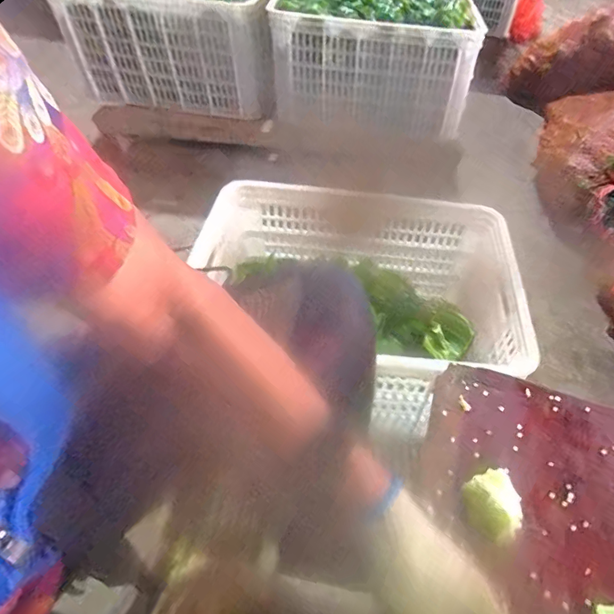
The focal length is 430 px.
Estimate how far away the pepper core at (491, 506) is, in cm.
37.2
